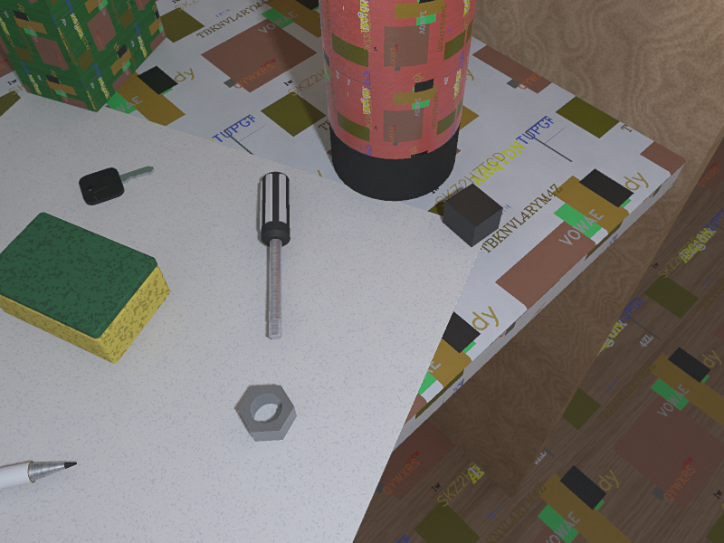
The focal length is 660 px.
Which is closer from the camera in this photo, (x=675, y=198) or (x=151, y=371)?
(x=151, y=371)

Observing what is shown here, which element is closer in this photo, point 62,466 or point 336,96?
point 62,466

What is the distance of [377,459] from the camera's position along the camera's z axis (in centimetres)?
34.3

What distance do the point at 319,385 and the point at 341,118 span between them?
163mm

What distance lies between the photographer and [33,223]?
393 millimetres

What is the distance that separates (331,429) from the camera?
35.3 cm

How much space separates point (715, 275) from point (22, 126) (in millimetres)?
1314

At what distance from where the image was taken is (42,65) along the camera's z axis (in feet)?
1.58

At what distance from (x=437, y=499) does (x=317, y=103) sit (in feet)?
2.66

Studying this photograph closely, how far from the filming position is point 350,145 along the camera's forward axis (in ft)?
1.36

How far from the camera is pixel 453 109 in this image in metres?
0.40

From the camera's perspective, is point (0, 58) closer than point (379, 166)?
No

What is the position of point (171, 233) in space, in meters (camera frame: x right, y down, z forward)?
(-0.125, -0.025, 0.433)

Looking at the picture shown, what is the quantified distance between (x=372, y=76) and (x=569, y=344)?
1.466 feet

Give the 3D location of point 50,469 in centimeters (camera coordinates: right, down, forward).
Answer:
(-15.9, 10.1, 33.6)

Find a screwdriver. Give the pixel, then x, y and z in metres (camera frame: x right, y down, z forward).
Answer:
[275, 239], at (-0.054, -0.020, 0.410)

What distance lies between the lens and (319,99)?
19.92 inches

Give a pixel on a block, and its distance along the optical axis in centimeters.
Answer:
[471, 214], 40.7 centimeters

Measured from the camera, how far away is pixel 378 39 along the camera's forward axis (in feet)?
1.12
